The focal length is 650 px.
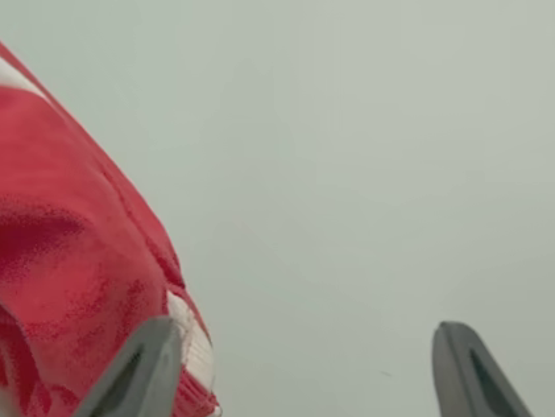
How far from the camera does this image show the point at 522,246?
0.62 meters

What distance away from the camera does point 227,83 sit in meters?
0.68

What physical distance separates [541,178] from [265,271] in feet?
1.02

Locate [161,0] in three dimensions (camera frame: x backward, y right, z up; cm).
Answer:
(-68.4, -11.5, 20.4)

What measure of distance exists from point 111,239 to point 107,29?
610mm

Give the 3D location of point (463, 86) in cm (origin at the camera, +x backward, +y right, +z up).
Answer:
(-60.0, 17.0, 11.1)

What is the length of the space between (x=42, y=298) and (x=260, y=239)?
580 mm

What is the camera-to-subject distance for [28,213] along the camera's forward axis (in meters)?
0.14

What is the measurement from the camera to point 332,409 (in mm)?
763

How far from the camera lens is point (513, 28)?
571 mm

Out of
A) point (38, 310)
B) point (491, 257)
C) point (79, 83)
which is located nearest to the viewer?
point (38, 310)

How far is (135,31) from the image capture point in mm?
705

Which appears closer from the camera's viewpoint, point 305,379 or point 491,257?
point 491,257

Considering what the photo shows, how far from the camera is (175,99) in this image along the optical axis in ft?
2.33

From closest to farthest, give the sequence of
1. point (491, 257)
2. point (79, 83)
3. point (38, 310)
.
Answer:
point (38, 310), point (491, 257), point (79, 83)

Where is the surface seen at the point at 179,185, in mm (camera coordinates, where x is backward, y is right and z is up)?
(-743, -109, 24)

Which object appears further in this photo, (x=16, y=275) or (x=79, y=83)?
(x=79, y=83)

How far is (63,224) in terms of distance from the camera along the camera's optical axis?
151 millimetres

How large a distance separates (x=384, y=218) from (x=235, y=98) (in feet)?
0.64

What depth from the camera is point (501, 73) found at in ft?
1.92

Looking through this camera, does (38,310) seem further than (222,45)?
No

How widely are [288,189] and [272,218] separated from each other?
40 mm

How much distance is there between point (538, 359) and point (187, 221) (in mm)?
415
